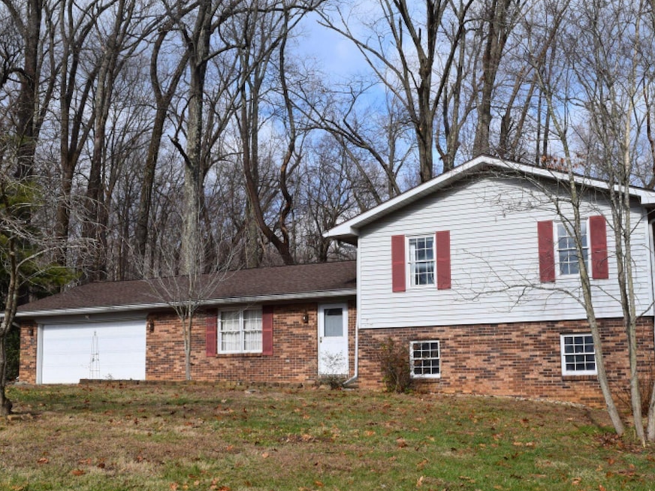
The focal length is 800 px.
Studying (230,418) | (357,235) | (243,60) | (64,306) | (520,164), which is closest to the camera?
(230,418)

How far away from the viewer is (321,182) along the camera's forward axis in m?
41.3

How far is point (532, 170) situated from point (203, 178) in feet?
76.9

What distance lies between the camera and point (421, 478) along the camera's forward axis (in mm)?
9014

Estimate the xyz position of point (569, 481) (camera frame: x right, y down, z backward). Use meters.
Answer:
(2.80, 2.73, -9.25)

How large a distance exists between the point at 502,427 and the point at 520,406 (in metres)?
2.68

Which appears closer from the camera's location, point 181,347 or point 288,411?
point 288,411

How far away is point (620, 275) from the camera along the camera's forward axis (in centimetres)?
1245

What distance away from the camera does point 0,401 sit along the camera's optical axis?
12208 millimetres

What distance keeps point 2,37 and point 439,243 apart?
20.2 metres

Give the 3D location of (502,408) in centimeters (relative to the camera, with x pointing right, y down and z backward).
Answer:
(330, 309, -1514)

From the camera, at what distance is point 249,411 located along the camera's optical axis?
45.3 feet

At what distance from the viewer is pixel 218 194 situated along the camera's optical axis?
43.0m

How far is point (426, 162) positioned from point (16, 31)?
1615 centimetres

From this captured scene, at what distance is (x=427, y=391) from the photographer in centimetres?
1836

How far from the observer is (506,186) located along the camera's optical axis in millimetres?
18109

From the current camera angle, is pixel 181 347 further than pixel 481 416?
Yes

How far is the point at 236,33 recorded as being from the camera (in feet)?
106

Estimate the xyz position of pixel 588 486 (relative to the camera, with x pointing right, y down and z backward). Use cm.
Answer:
(297, 274, -909)

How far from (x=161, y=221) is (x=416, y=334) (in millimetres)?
25722

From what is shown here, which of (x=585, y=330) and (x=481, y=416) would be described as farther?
(x=585, y=330)

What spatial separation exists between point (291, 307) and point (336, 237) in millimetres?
2229

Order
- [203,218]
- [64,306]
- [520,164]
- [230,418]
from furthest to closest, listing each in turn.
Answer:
[203,218] → [64,306] → [520,164] → [230,418]
